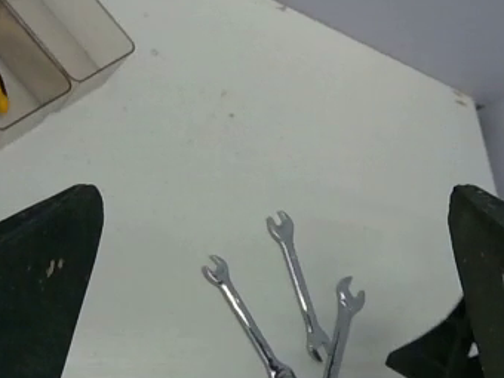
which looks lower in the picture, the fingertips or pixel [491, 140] The fingertips
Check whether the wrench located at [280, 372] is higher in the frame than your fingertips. No
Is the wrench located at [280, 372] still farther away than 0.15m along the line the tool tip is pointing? No
